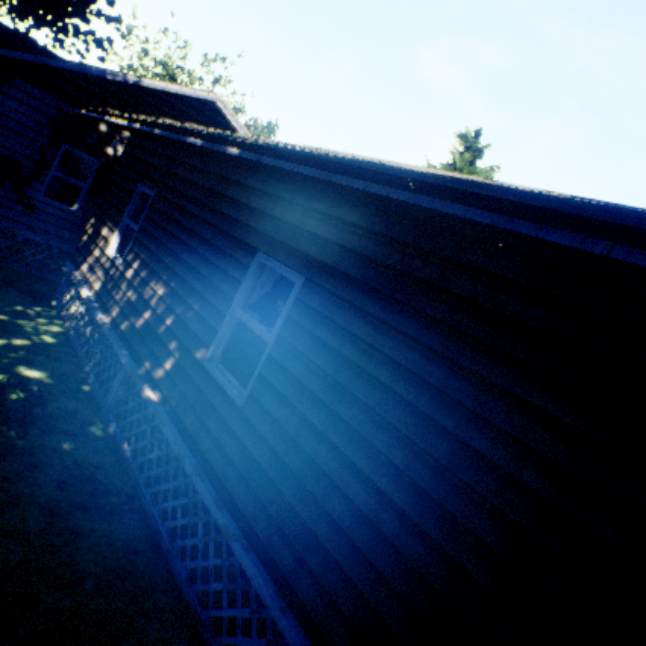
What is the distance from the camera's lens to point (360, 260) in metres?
4.79

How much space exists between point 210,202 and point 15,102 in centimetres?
745

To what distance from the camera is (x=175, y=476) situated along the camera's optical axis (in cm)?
734

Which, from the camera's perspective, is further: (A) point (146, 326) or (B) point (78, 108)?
(B) point (78, 108)

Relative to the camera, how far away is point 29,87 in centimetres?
1063

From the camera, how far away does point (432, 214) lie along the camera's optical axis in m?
2.95

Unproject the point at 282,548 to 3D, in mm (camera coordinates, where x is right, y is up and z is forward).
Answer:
(-373, -1971, 4588)

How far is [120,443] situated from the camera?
23.8ft

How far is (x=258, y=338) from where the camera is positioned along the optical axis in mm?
13785

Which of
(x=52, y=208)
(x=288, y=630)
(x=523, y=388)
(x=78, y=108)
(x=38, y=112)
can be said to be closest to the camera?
(x=523, y=388)

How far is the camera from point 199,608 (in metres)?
5.26

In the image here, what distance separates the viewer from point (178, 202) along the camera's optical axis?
799 centimetres

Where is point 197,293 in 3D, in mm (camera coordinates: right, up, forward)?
(-1772, 427, 6743)

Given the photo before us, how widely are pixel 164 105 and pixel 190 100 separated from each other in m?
0.79

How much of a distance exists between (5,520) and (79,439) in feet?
6.46

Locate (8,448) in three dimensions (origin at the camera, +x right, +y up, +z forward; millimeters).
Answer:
(-3920, -1546, 5990)

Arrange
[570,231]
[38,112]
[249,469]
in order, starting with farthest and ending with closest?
1. [38,112]
2. [249,469]
3. [570,231]

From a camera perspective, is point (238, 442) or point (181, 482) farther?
point (181, 482)

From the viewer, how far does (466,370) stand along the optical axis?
3.79m

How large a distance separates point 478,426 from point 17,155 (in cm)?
1244

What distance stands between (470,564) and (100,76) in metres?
12.6

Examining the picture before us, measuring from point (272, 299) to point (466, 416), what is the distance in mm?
11871
